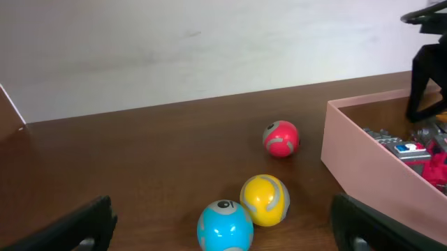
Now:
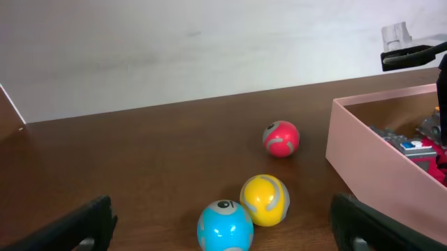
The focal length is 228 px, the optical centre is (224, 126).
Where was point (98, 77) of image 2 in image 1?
[98, 77]
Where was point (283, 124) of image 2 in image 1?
[283, 124]
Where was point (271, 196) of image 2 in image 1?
[271, 197]
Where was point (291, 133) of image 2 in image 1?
[291, 133]
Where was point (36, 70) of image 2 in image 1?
[36, 70]
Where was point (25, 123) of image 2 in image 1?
[25, 123]
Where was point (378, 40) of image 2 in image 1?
[379, 39]
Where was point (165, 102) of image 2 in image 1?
[165, 102]
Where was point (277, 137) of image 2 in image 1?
[277, 136]
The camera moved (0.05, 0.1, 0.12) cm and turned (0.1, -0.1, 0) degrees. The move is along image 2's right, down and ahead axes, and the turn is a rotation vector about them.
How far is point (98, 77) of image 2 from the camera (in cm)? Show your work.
Same point in image 1: (98, 77)
Lens distortion: small
With the camera's turn undone = (98, 77) rotated by (-0.1, 0.1, 0) degrees = (99, 77)
Disparity in x = 99 − 98 = 1 px, too small to triangulate
Depth ≈ 58.1 cm
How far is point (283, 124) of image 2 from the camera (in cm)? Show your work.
Same point in image 1: (283, 124)
Lens distortion: small
With the camera's turn undone = (283, 124) rotated by (-0.1, 0.1, 0) degrees = (283, 124)
Disparity in x = 283 − 283 = 0 px, too small to triangulate
Depth ≈ 35.7 cm
